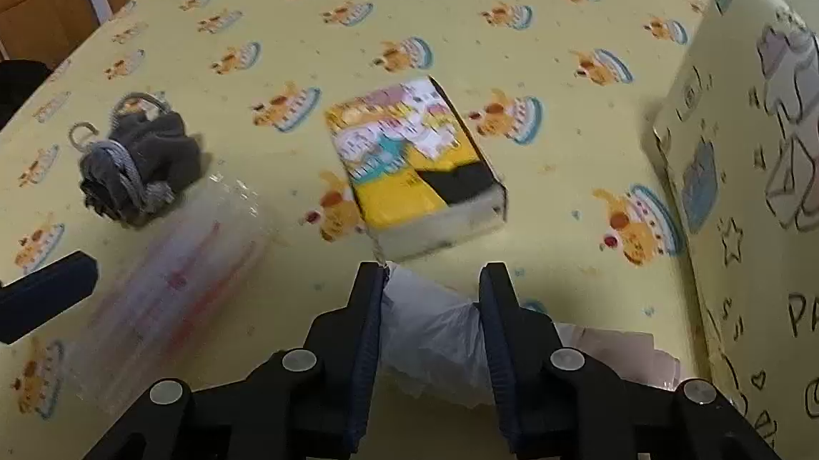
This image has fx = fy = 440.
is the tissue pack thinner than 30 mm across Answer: no
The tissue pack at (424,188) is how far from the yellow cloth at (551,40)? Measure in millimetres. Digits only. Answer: 167
